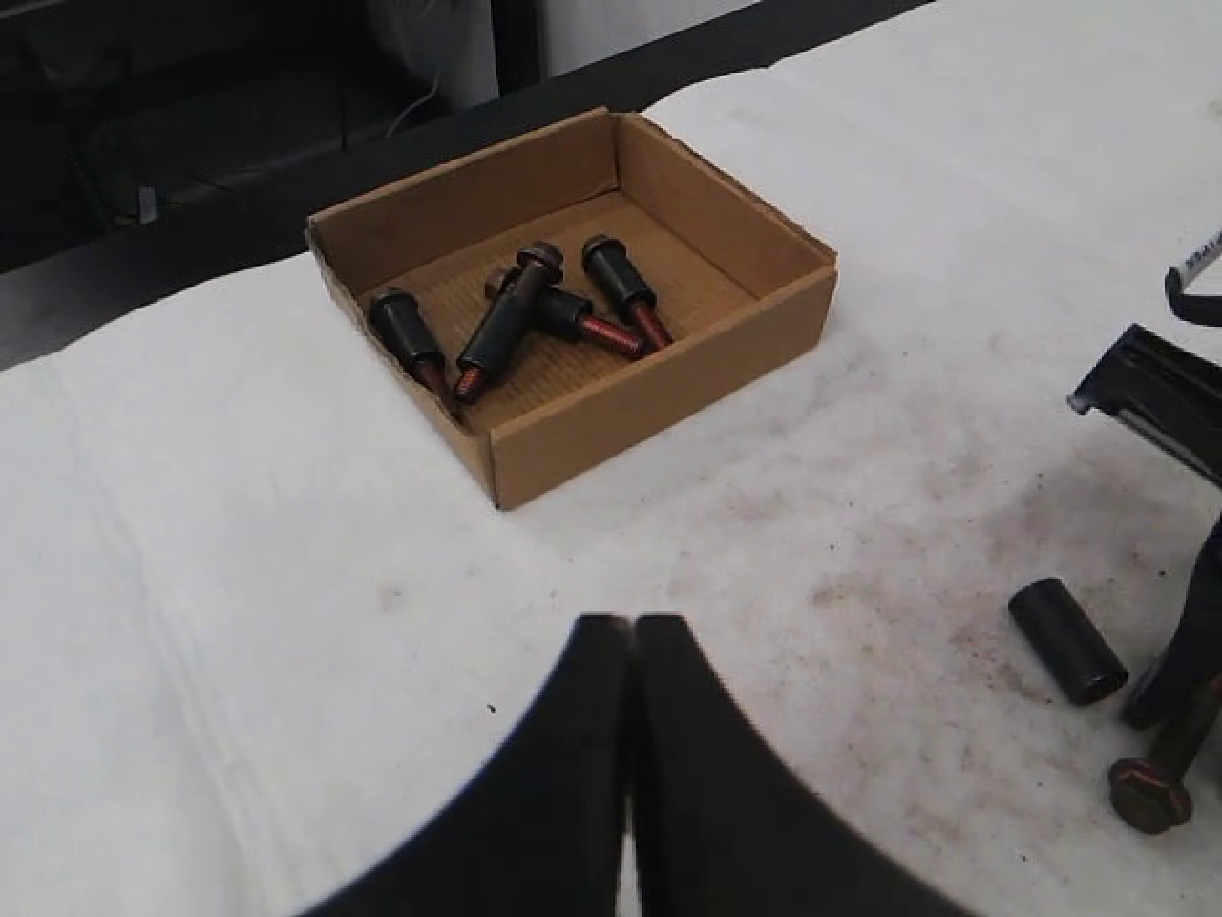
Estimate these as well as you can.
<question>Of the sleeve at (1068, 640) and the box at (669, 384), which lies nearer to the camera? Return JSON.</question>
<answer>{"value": "sleeve"}</answer>
